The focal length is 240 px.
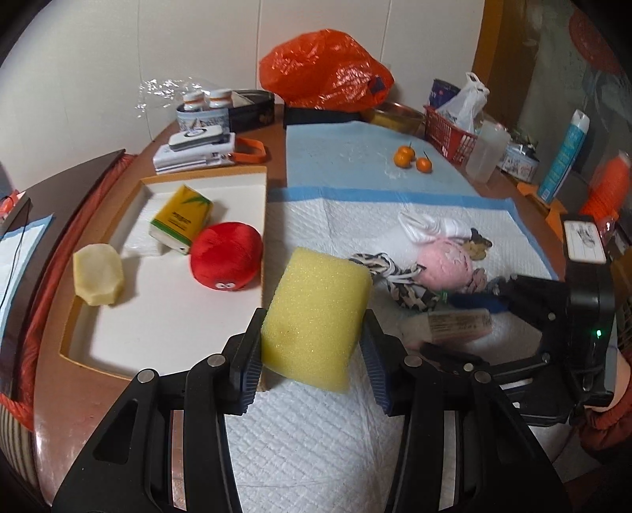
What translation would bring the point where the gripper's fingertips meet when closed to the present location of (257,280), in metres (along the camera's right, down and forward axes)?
(-0.054, -0.013, 0.103)

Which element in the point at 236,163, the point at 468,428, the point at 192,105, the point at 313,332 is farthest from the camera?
the point at 192,105

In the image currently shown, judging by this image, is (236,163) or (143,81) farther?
(143,81)

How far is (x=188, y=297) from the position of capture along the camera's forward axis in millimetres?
214

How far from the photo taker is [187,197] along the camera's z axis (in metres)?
0.254

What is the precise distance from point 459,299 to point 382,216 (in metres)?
0.164

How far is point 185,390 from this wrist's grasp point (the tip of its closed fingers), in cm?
8.0

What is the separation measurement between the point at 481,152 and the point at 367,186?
12.28 inches

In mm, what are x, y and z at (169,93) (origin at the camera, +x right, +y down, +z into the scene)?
(-412, -474, 487)

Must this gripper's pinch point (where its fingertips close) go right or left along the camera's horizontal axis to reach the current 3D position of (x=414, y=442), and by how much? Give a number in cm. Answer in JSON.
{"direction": "right", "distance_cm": 2.5}

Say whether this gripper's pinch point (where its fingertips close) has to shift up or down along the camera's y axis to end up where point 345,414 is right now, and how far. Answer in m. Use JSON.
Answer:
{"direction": "down", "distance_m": 0.088}

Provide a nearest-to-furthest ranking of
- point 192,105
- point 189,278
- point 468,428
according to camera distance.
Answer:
point 468,428, point 189,278, point 192,105

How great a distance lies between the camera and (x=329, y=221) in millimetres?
304

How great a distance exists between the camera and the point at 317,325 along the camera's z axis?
9.8cm

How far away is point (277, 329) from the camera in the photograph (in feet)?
0.318

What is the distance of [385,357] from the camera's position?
7.9 cm

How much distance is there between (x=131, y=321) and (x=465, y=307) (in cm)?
32.6

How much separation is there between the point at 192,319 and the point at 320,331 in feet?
0.513

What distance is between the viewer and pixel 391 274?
22.1cm

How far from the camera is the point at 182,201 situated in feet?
0.811

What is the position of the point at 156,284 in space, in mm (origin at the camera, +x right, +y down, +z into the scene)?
(-166, 28, 218)

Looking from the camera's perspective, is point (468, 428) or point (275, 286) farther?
point (275, 286)

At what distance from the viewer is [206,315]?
0.674 ft

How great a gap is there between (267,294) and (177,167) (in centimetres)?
29.6

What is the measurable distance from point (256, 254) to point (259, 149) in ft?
0.981

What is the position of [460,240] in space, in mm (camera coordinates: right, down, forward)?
(183, -22, 262)

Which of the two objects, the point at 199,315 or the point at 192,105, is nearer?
the point at 199,315
